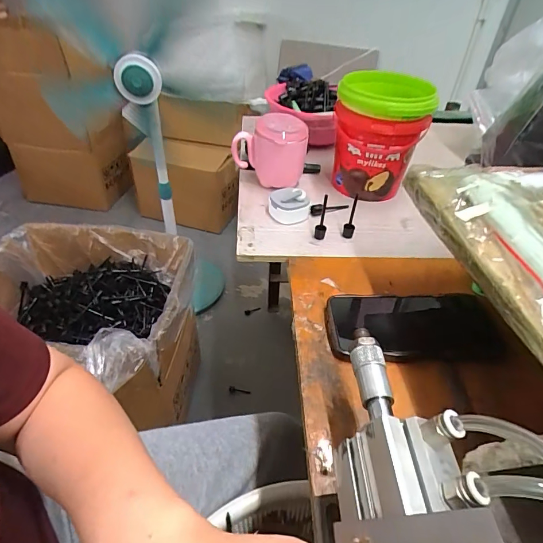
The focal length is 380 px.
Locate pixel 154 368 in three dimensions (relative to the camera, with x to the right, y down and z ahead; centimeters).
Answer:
(-22.9, 19.0, 74.4)

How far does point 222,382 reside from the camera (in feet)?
3.752

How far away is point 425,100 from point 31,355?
1.638 ft

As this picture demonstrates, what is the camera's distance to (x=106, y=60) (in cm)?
86.9

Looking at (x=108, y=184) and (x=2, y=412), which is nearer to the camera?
(x=2, y=412)

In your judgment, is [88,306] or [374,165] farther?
[88,306]

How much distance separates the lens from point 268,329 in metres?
1.287

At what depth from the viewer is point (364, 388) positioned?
0.262 meters

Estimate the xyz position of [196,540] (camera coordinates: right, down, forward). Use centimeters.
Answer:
(-3.3, 12.0, 16.9)

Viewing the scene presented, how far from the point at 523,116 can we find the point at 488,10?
1348 millimetres

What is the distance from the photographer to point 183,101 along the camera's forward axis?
1.531m

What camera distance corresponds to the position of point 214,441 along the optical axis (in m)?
0.469

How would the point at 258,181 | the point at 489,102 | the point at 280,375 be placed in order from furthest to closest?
1. the point at 280,375
2. the point at 489,102
3. the point at 258,181

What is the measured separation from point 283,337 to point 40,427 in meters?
1.025

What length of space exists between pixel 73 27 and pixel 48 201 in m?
1.160

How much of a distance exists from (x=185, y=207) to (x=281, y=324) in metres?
0.675

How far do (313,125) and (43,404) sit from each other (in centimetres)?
56.6

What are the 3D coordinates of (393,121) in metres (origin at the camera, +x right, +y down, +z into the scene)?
(0.157, -0.193, 0.487)

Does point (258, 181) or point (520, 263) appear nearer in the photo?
point (520, 263)

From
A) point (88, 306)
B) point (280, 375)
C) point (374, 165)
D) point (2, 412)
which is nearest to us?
point (2, 412)

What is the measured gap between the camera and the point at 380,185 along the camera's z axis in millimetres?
556

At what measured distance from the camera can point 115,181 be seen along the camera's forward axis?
1811mm

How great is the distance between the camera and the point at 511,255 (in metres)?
0.260
